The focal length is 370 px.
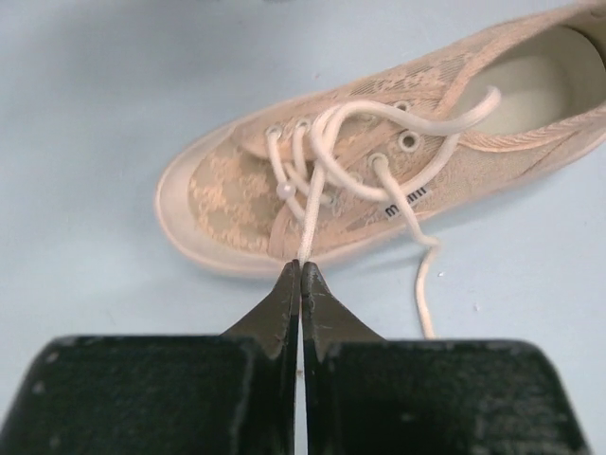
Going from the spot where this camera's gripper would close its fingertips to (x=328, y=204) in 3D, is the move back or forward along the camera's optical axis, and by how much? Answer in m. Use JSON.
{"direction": "forward", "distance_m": 0.032}

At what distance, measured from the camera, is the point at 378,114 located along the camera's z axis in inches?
6.13

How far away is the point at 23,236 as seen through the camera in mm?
276

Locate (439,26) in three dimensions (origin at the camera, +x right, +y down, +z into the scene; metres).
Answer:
(0.079, -0.120, 0.216)

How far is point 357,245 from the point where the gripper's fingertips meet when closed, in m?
0.052

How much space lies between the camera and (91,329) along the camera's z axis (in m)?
0.272

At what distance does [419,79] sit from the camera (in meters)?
0.157

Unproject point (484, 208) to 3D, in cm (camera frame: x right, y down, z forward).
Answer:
(10.7, -1.3, 22.0)

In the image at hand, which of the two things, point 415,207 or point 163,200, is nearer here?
point 415,207

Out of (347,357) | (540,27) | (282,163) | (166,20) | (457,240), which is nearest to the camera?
(347,357)

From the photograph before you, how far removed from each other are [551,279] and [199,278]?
22.2 centimetres

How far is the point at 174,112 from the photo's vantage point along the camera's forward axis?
248mm

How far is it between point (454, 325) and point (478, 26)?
17.8cm

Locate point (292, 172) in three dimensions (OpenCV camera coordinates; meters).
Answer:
(-0.007, -0.028, 0.181)

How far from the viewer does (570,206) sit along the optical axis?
21.2cm

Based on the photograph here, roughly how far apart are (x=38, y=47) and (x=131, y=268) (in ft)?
0.561

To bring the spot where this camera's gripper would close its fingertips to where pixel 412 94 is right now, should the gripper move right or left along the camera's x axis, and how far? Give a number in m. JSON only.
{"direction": "right", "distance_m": 0.047}

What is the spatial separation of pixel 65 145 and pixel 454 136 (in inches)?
10.29

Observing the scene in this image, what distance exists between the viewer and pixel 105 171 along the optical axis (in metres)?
0.260

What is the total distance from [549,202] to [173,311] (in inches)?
9.86

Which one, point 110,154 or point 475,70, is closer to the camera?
point 475,70

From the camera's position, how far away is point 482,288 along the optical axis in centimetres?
22.4

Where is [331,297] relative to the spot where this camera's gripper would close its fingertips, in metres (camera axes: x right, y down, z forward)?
(0.009, 0.002, -0.040)

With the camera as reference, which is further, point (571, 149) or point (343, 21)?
point (343, 21)

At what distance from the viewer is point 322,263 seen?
0.201m

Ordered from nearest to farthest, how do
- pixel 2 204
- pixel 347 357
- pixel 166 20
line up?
pixel 347 357 → pixel 166 20 → pixel 2 204

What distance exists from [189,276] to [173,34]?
0.162 meters
